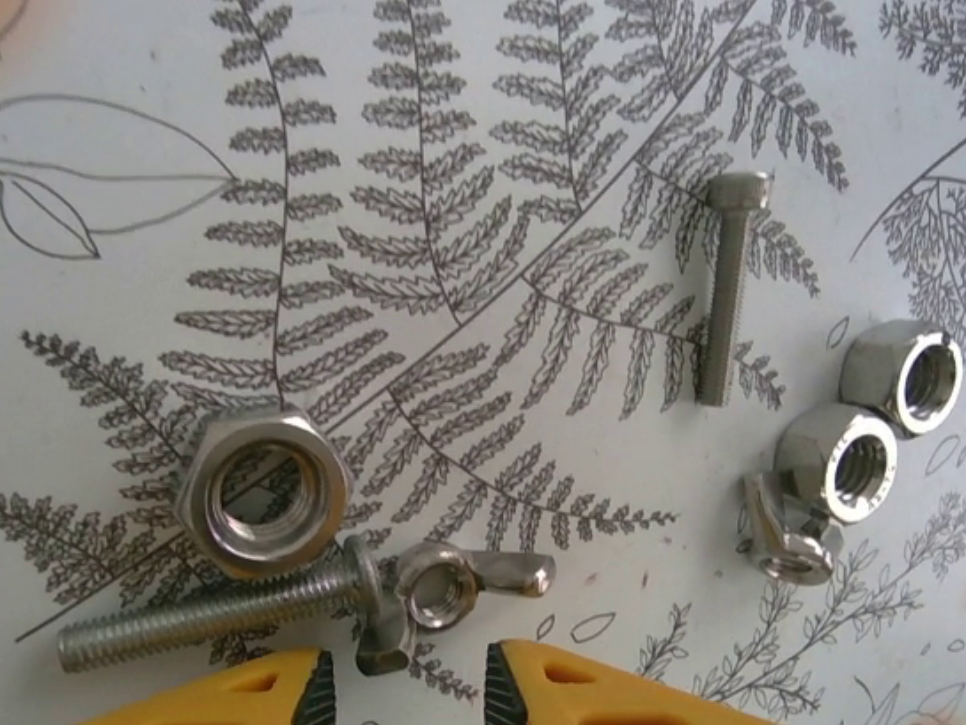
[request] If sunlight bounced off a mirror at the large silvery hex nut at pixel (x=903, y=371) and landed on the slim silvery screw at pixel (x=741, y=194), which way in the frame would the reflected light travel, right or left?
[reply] left
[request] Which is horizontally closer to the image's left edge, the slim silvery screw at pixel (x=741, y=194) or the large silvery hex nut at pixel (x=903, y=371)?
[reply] the slim silvery screw
